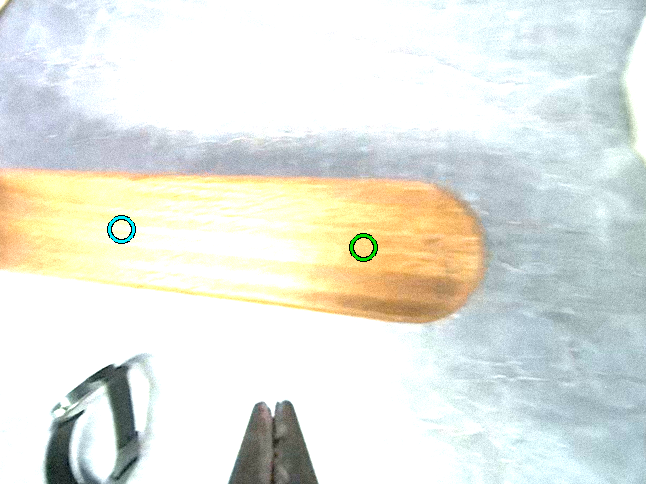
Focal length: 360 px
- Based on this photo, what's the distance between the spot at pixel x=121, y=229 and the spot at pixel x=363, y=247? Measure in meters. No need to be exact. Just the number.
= 0.10
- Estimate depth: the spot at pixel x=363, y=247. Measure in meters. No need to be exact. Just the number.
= 0.14
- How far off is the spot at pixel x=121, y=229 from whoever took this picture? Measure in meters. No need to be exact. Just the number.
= 0.15
